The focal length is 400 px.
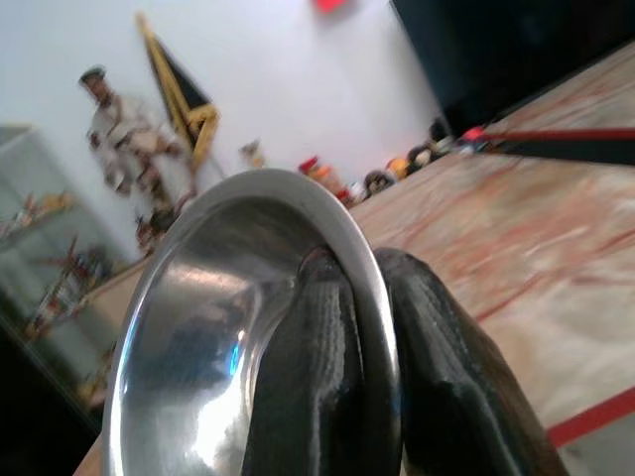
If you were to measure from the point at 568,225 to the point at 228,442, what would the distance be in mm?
452

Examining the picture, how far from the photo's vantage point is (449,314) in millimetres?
66

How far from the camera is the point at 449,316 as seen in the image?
6.6 centimetres

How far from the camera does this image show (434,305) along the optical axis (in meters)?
0.067

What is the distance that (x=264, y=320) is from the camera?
153mm

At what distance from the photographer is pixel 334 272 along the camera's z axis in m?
0.077

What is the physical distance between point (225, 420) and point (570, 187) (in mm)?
556

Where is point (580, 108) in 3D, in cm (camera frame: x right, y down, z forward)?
(55.6, -27.2, 83.6)

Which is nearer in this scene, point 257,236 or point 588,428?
point 257,236

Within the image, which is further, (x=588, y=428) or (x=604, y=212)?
(x=604, y=212)

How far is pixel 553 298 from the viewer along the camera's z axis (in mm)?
359

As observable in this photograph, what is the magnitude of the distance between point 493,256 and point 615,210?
5.21 inches

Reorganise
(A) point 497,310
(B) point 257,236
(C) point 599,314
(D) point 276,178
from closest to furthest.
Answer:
(D) point 276,178 < (B) point 257,236 < (C) point 599,314 < (A) point 497,310

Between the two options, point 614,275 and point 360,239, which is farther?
point 614,275

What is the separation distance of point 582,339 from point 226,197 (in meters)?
0.303

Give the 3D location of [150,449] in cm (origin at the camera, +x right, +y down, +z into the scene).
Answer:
(-5.6, 7.2, 13.5)

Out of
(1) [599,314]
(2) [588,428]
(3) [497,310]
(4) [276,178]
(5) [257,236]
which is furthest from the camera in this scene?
(3) [497,310]

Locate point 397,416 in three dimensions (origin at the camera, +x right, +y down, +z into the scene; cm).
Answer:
(1.3, 2.8, 6.3)

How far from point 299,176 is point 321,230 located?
0.067ft

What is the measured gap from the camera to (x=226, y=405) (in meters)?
0.150

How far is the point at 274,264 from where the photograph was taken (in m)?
0.144

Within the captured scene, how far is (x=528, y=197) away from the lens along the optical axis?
1.894ft

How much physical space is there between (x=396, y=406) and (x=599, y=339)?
1.005 feet
